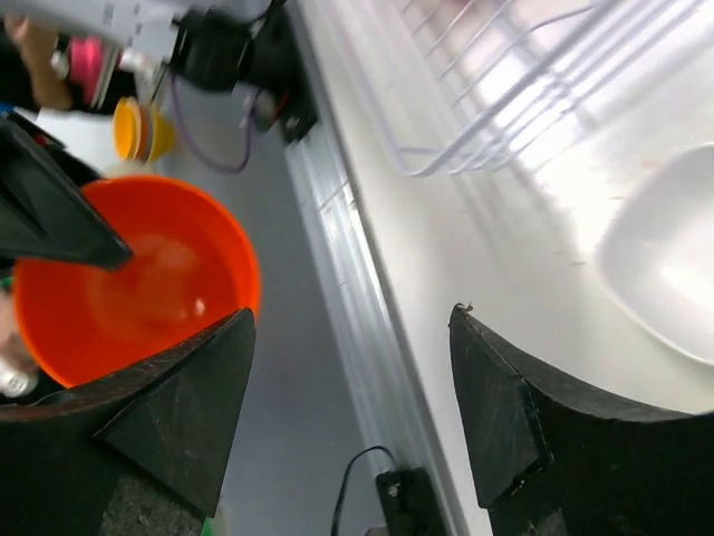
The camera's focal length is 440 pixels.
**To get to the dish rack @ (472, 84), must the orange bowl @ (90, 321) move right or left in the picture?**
Right

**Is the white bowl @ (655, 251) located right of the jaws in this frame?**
Yes

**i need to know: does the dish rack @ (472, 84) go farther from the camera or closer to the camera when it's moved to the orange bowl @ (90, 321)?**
Closer

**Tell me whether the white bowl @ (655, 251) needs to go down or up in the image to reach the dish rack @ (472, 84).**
Up

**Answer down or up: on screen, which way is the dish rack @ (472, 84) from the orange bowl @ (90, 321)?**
Up

